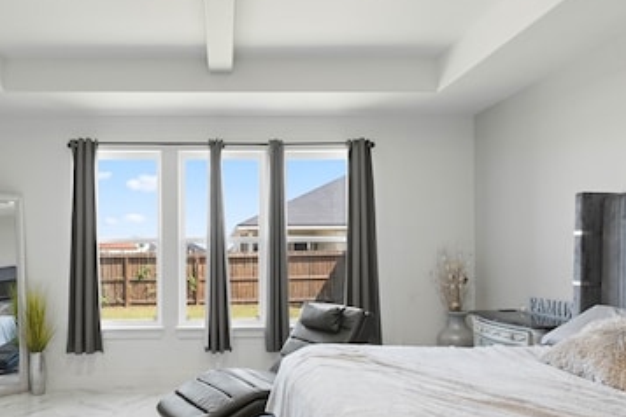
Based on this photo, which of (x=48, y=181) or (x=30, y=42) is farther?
(x=48, y=181)

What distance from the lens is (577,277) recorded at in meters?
3.20

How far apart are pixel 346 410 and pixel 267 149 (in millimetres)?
3254

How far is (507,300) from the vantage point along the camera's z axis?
4.34 metres

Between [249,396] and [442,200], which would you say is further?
[442,200]

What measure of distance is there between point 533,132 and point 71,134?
12.7ft

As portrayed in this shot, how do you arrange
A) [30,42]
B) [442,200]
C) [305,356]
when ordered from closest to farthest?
[305,356] < [30,42] < [442,200]

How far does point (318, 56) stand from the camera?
154 inches

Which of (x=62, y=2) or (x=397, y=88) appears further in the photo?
(x=397, y=88)

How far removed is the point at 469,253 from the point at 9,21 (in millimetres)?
4208

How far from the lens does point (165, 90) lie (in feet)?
12.3

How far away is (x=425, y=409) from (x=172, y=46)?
116 inches

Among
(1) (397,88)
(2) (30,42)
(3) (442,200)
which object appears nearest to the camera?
(2) (30,42)

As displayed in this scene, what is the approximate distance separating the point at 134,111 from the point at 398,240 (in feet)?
8.88

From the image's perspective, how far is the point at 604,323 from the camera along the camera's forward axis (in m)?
2.52

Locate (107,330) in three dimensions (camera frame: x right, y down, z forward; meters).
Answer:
(-1.90, 1.13, 4.25)

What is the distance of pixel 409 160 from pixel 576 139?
149 cm

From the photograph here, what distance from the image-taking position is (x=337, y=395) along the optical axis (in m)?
1.79

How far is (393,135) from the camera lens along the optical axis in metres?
4.85

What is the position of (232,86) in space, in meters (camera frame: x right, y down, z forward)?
(-0.65, -0.94, 3.83)

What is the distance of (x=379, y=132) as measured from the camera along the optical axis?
4822 mm

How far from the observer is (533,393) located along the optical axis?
194cm

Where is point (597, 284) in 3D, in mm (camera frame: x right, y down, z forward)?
(1637, 461, 3171)
